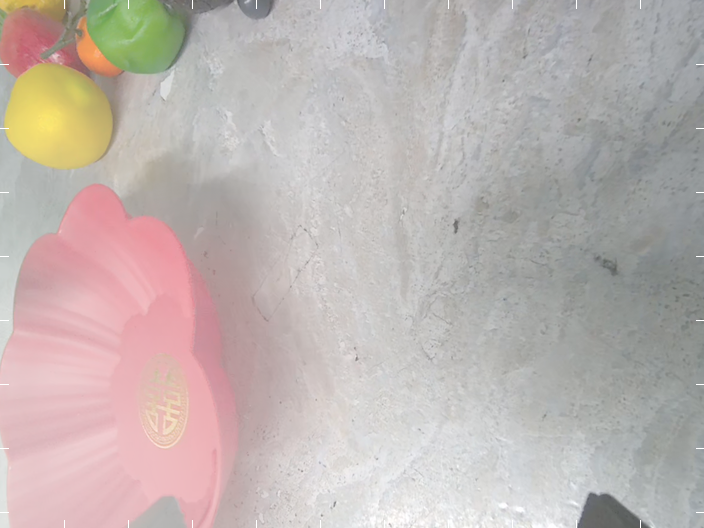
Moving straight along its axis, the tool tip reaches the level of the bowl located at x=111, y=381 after 0.160 m.
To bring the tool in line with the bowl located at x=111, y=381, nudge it left.
